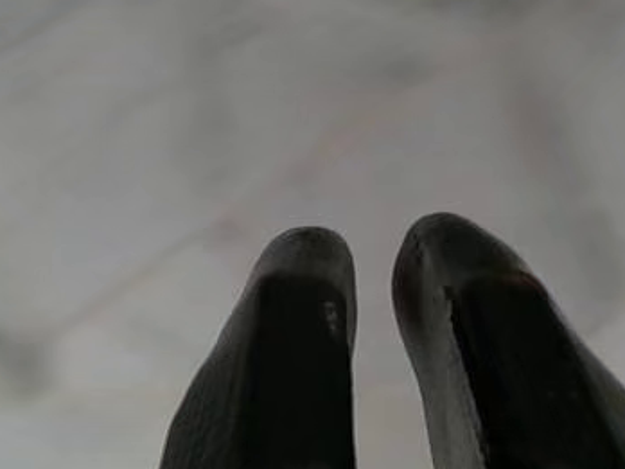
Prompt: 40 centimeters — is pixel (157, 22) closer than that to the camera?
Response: no

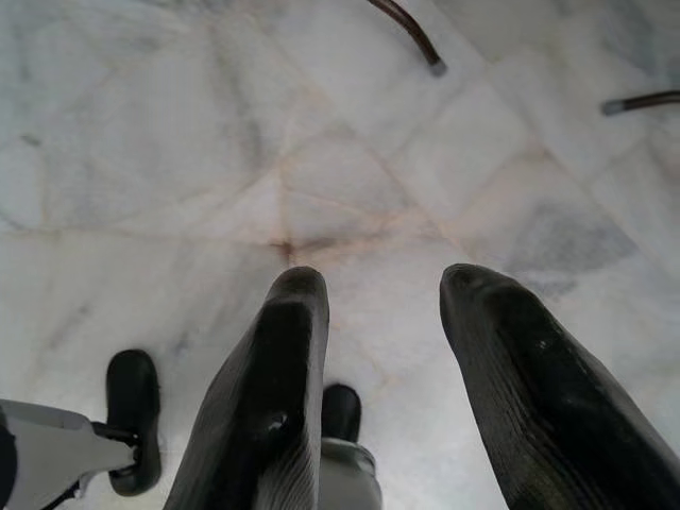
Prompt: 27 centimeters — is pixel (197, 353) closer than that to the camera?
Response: no

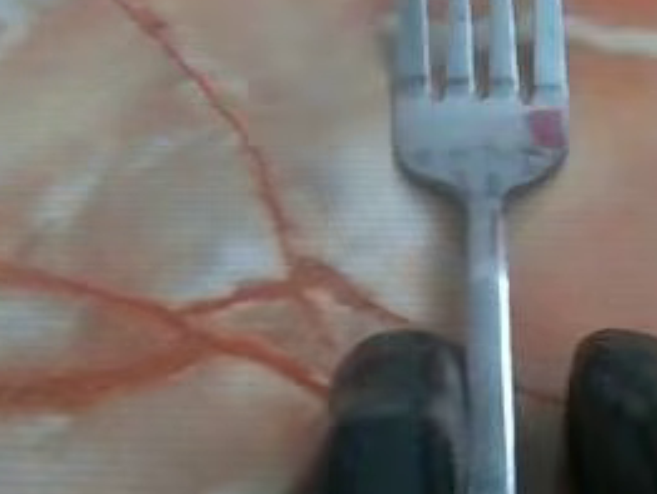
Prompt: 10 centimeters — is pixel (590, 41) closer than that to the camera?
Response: no

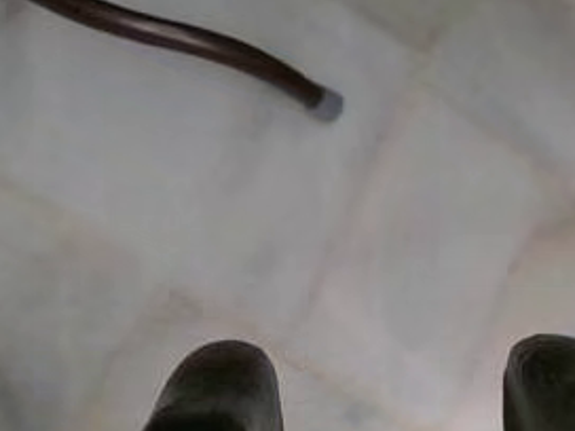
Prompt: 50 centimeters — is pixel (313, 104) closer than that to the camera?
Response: no

